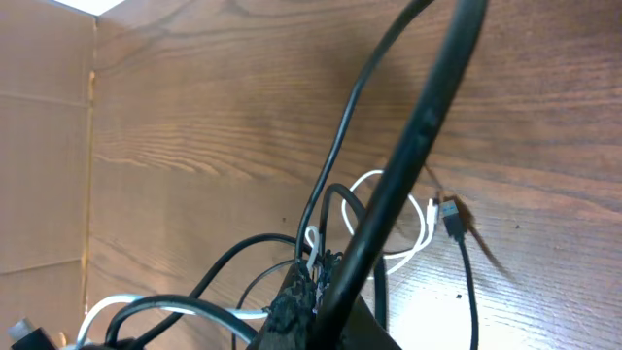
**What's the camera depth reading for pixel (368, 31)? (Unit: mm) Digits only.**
324

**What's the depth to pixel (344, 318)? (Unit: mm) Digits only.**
62

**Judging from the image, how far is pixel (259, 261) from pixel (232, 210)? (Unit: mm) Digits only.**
82

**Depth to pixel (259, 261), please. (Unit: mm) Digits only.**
419

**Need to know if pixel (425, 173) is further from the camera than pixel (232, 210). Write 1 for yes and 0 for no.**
0

